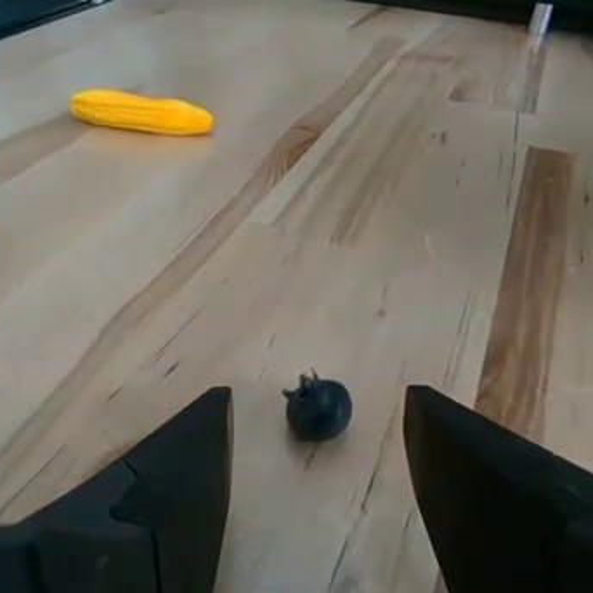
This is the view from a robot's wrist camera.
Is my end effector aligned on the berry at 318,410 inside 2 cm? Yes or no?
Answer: Yes
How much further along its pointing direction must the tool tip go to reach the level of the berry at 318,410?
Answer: About 0.5 in
